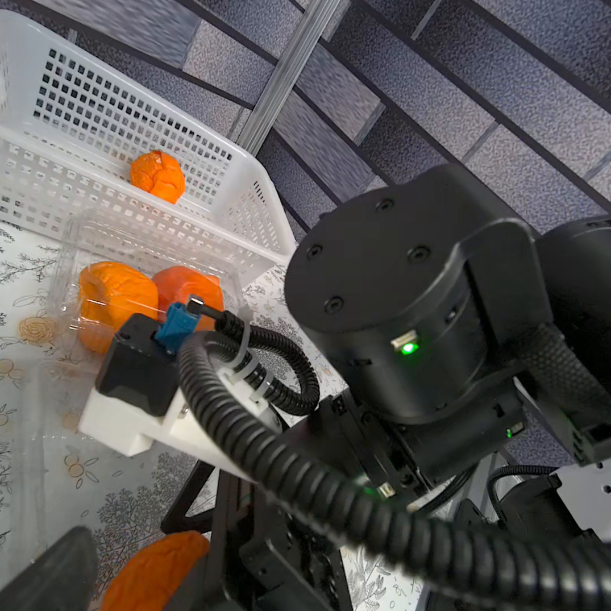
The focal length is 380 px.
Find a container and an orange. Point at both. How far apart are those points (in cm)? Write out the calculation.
Container: at (53, 123), depth ≈ 48.7 cm
Orange: at (155, 170), depth ≈ 49.9 cm
Gap in the image plane ≈ 13.7 cm
Depth gap = 49.9 - 48.7 = 1.2 cm
Total distance = √(gap in the image plane² + depth gap²) = √(13.7² + 1.2²) = 13.8 cm
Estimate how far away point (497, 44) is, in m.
0.597
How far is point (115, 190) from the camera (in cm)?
33.7
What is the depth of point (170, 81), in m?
0.662
